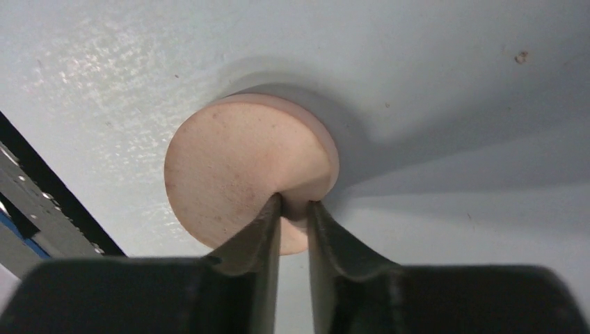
Query: the surface at column 46, row 173 or the surface at column 190, row 136 nearer to camera
Result: The closer one is the surface at column 190, row 136.
Query: Distance of the surface at column 196, row 226 from the lens, in millimetres?
Result: The camera is 151mm from the surface at column 196, row 226.
Query: What's the range from the camera to the surface at column 453, row 250, in millimetres?
Result: The camera is 156mm from the surface at column 453, row 250.
Query: Find the distance between the surface at column 46, row 173 and the surface at column 337, row 168. Answer in millimetres.
Result: Straight line: 187mm.
